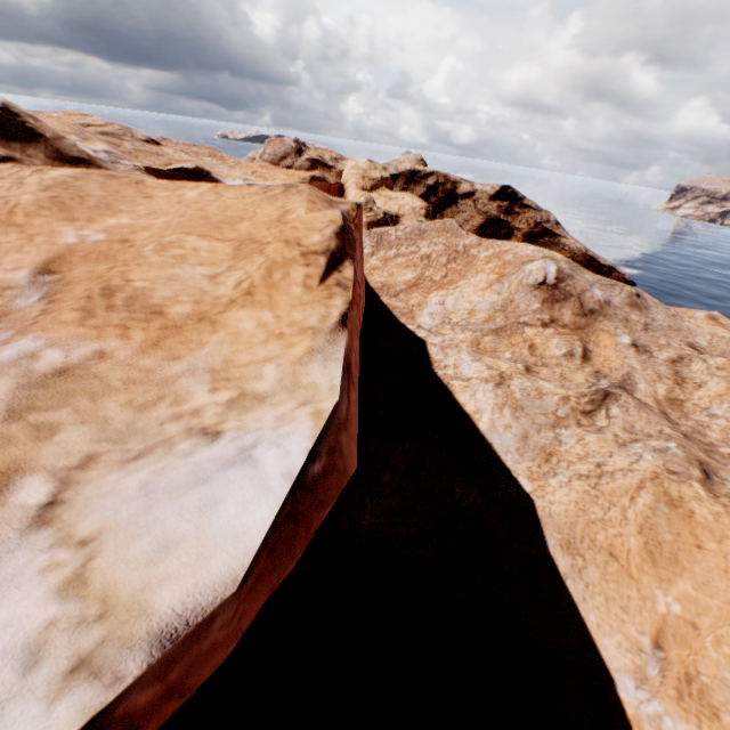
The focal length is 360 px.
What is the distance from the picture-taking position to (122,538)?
247 cm

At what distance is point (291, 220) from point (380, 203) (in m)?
33.6

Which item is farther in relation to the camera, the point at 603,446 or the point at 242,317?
the point at 603,446

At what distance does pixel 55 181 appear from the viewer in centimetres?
712

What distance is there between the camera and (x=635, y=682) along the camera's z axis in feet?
28.8

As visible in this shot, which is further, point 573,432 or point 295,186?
point 573,432

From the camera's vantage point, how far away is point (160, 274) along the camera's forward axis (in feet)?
17.6

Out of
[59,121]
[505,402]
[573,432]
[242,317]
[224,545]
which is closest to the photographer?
[224,545]

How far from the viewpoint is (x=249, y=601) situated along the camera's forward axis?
269 centimetres

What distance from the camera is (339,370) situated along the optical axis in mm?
4148

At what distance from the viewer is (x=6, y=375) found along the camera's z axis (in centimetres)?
368

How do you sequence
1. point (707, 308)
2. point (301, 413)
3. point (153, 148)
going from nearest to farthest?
point (301, 413) → point (153, 148) → point (707, 308)

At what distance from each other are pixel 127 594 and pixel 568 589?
11.9 metres

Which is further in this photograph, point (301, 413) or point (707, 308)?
point (707, 308)

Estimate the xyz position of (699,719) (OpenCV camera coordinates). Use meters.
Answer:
(7.52, 7.96, 8.20)

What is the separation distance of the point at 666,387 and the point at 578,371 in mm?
3593

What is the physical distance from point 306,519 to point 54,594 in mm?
1711

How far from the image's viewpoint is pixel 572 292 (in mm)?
18875

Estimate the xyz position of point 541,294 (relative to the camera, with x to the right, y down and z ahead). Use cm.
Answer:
(920, -366, 1906)

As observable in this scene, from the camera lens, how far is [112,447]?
10.8 ft

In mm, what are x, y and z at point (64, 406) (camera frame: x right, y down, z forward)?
(-2925, 405, 3553)

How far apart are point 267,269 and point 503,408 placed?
12.1 metres

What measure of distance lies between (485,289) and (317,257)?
696 inches
